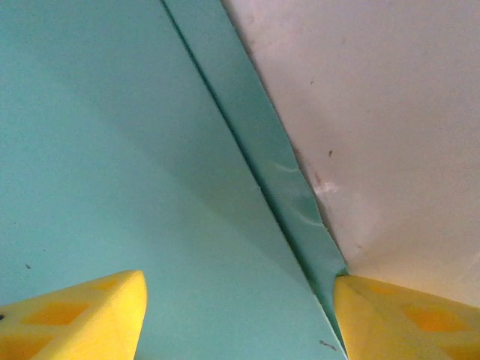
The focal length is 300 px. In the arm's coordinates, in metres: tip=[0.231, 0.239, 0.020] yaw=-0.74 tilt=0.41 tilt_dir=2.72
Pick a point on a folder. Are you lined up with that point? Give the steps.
Folder: at (136, 165)
Going straight down, the gripper lands at: (251, 267)
Gap right in the picture ≈ -0.043 m
Gap up in the picture ≈ 0.028 m
Picture right, in the arm's axes = (cos(yaw), sin(yaw)) = (cos(-0.74), sin(-0.74)) = (0.738, -0.674)
Picture up, in the arm's axes = (-sin(yaw), cos(yaw)) = (0.674, 0.738)
Move = gap right × picture right + gap up × picture up = -0.043 × (0.738, -0.674) + 0.028 × (0.674, 0.738) = (-0.013, 0.050) m
Goal = tip + move = (0.231, 0.239) + (-0.013, 0.050) = (0.218, 0.289) m
Distance to move = √((-0.013)² + 0.050²) = 0.052 m
Lined up (within 0.02 m)? 0.052 ≥ 0.02, so no
